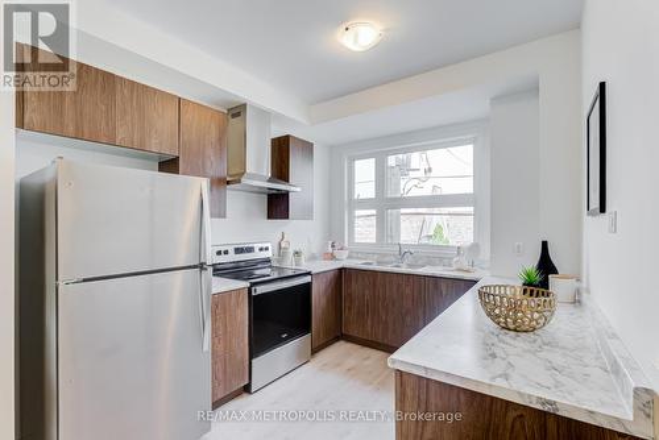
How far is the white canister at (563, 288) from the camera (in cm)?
171.9
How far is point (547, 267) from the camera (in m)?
2.06
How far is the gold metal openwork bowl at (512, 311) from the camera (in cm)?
117.1
